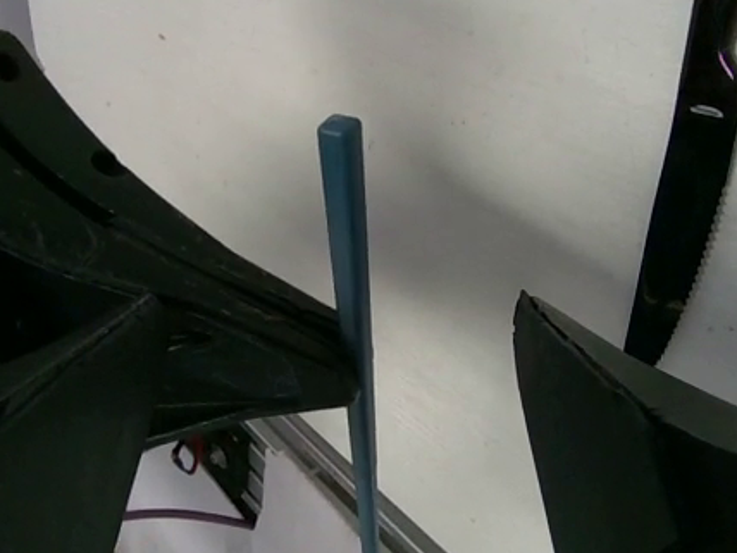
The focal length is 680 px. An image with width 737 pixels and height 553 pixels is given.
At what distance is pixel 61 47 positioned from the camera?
561mm

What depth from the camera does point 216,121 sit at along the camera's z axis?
40.8cm

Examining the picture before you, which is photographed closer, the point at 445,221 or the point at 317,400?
the point at 317,400

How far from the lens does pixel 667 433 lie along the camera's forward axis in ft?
0.255

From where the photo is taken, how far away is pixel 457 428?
329 mm

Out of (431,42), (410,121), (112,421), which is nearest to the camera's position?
(112,421)

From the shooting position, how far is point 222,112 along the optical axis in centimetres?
40.0

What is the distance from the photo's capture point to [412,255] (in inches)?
12.37

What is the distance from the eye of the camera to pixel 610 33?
0.210 meters

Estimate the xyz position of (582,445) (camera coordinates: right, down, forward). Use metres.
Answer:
(0.032, 0.025, 0.102)

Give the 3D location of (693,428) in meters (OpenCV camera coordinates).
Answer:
(0.038, 0.017, 0.079)

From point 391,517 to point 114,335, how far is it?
32.0 centimetres

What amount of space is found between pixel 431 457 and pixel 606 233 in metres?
0.167

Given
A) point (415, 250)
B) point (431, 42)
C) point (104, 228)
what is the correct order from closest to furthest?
1. point (104, 228)
2. point (431, 42)
3. point (415, 250)

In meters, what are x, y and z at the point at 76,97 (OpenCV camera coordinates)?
(-0.251, -0.154, 0.568)

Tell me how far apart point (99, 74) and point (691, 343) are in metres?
0.471

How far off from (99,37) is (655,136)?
43.5 centimetres

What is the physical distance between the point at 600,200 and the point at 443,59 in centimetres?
8.4

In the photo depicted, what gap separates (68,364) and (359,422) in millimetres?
85

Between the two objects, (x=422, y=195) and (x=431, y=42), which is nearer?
(x=431, y=42)

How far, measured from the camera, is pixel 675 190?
210 millimetres

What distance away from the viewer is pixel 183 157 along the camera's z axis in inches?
17.94
